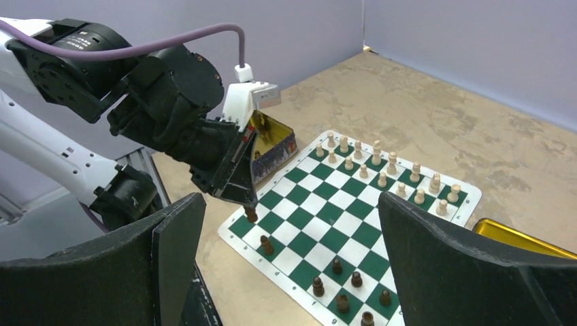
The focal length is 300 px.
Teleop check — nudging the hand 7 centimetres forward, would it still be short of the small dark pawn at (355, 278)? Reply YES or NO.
NO

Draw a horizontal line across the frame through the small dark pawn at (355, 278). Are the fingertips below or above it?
above

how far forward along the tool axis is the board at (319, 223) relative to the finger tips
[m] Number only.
0.160

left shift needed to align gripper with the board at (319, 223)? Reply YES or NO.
NO

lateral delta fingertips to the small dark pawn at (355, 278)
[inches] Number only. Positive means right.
3.5

